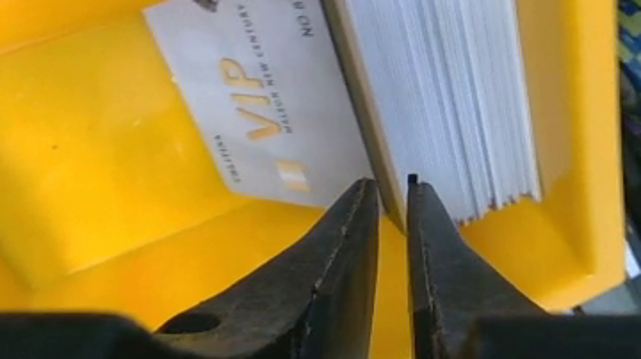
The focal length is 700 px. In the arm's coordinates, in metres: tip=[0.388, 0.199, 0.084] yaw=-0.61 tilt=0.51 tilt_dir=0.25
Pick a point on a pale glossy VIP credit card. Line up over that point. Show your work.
Pale glossy VIP credit card: pixel (246, 47)
Where the gripper would land: (362, 145)
Error right in the image ≈ -0.022 m
Error up in the image ≈ 0.020 m
Image right, in the arm's axes = (cos(yaw), sin(yaw)) = (cos(-0.61), sin(-0.61)) = (0.820, -0.573)
Image up, in the arm's axes = (-sin(yaw), cos(yaw)) = (0.573, 0.820)
Move = error right × image right + error up × image up = -0.022 × (0.820, -0.573) + 0.020 × (0.573, 0.820) = (-0.007, 0.029) m
New position = tip + move = (0.388, 0.199) + (-0.007, 0.029) = (0.381, 0.228) m
Length of the move = √((-0.007)² + 0.029²) = 0.030 m
Already lined up (within 0.02 m)? 0.030 ≥ 0.02, so no
